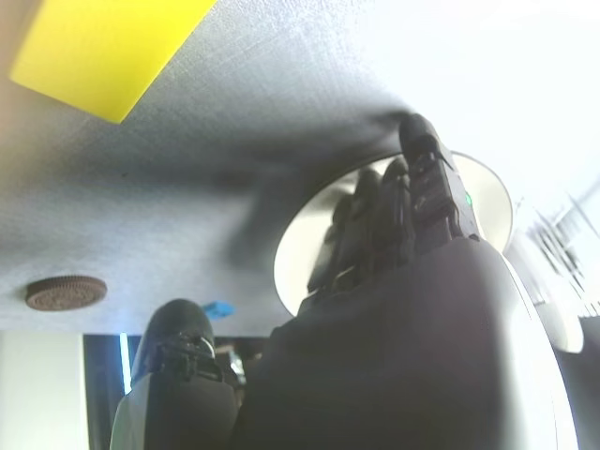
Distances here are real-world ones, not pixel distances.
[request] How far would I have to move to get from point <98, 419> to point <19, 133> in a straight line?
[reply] Straight line: 0.519m.
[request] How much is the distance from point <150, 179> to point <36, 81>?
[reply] They're about 0.070m apart.
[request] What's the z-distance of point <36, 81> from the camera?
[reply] 0.075m, roughly.
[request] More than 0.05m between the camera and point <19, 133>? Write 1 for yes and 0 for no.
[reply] 1
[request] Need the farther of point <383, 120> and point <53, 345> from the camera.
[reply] I'd go with point <53, 345>.
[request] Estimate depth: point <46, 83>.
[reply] Somewhere near 0.077m.
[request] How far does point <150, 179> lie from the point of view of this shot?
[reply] Roughly 0.144m.
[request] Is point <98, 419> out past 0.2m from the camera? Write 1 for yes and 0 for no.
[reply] 1
